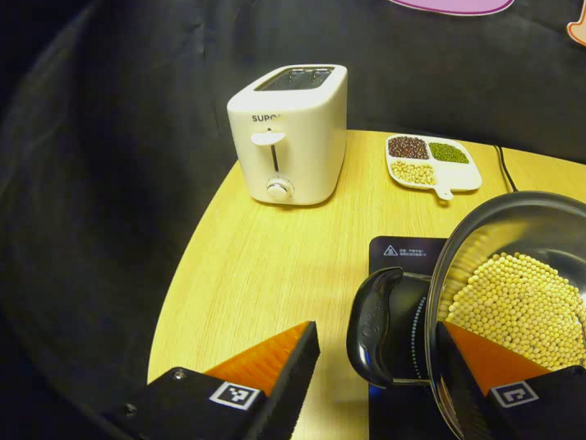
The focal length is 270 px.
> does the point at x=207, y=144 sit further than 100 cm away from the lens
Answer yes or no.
No
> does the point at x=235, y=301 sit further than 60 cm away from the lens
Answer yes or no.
No
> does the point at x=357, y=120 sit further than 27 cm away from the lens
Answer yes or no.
Yes
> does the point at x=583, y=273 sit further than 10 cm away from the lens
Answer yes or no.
Yes
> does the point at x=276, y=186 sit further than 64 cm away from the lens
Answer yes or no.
No
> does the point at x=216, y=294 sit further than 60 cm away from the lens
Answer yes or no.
No
